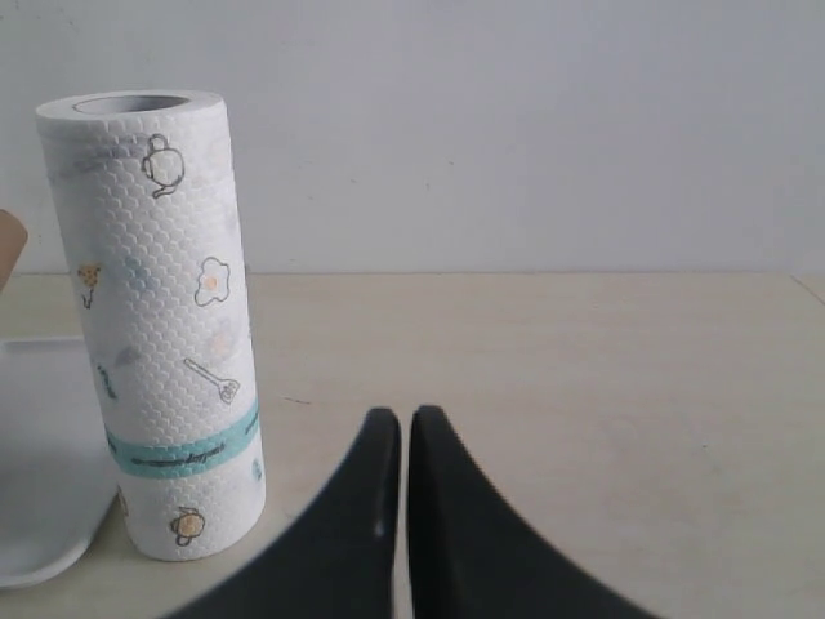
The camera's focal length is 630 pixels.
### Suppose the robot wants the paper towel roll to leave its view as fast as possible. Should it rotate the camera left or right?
right

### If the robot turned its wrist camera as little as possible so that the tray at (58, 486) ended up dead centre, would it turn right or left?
left

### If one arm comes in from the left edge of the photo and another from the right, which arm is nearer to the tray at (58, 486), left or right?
left

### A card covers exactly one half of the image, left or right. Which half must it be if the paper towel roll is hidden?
left

